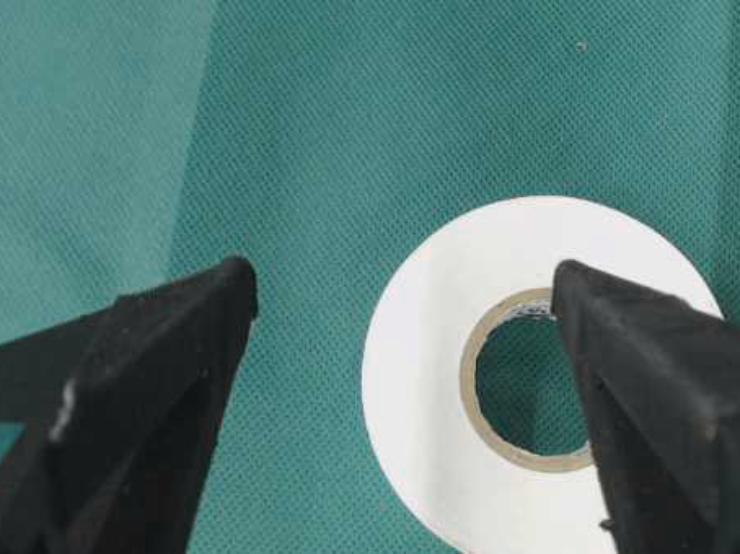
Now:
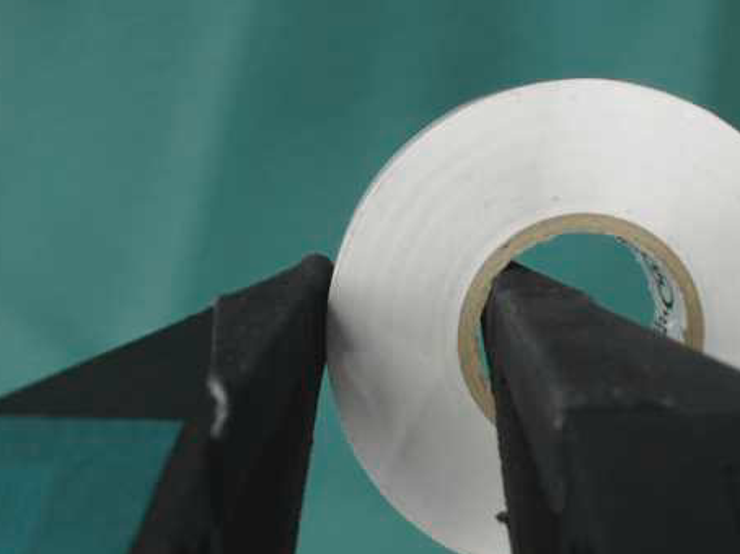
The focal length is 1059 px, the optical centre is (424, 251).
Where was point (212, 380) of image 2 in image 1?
on the gripper
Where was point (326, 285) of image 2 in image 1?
on the gripper
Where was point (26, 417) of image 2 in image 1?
on the gripper
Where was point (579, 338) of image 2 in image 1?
on the gripper
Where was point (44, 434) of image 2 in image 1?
on the gripper
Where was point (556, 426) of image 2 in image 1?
on the gripper
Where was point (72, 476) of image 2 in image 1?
on the gripper
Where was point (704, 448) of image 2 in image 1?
on the gripper
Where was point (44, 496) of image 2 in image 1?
on the gripper
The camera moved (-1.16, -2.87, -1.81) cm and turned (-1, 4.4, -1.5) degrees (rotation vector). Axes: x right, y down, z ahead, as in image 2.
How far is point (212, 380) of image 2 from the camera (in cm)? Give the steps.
Match in image 1: it moves with the camera, so can't triangulate
Depth: about 9.9 cm
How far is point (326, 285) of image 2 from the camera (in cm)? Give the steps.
Match in image 1: it moves with the camera, so can't triangulate
Depth: about 14.9 cm
